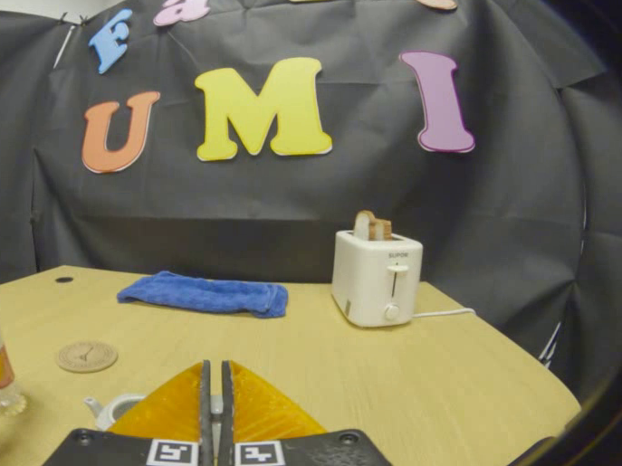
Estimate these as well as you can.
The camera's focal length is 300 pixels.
pixel (x=205, y=90) camera depth ... 71.2 centimeters.
the coaster at (x=86, y=356) depth estimate ... 26.8 centimeters.
pixel (x=249, y=272) → the coaster at (x=86, y=356) length ... 48.2 centimeters.
